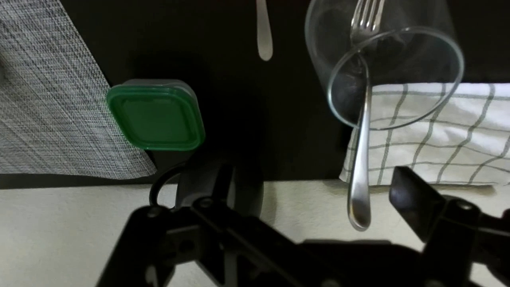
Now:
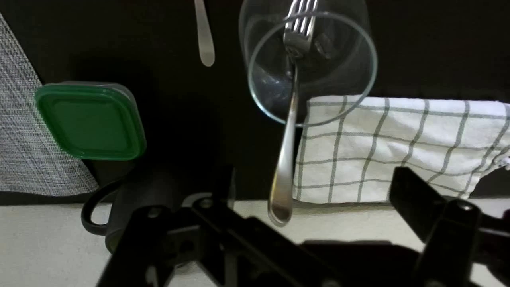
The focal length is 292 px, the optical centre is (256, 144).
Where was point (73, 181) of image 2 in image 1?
[135, 166]
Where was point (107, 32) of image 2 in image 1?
[169, 32]
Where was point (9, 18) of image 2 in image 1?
[77, 25]
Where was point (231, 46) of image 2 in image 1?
[289, 39]
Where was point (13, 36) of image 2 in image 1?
[82, 40]
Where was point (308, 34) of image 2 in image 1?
[375, 28]
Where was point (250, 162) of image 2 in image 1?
[300, 147]
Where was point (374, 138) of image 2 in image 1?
[431, 123]
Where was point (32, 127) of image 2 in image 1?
[99, 120]
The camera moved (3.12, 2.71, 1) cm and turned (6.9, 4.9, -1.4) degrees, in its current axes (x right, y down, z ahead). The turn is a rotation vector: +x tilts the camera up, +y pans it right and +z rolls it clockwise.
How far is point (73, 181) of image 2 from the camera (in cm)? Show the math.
In image 1: (135, 166)
Lens distortion: small
Corrected for the turn = (135, 166) rotated by (-6.9, -4.9, 1.4) degrees = (101, 200)
Parallax in x = 101 - 73 = 28 px
Pixels from centre = 101 - 256 = -155 px
Depth = (focal length · move right - pixels from centre · move ahead) / parallax = (292 · 3.12 - (-155) · 1) / 28 = (911.04 - (-155)) / 28 = 1066.04 / 28 = 38.1 cm
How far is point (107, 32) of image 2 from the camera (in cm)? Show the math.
In image 1: (169, 32)
Lens distortion: small
Corrected for the turn = (169, 32) rotated by (-6.9, -4.9, 1.4) degrees = (147, 66)
Parallax in x = 147 - 107 = 40 px
Pixels from centre = 147 - 256 = -109 px
Depth = (focal length · move right - pixels from centre · move ahead) / parallax = (292 · 3.12 - (-109) · 1) / 40 = (911.04 - (-109)) / 40 = 1020.04 / 40 = 25.5 cm
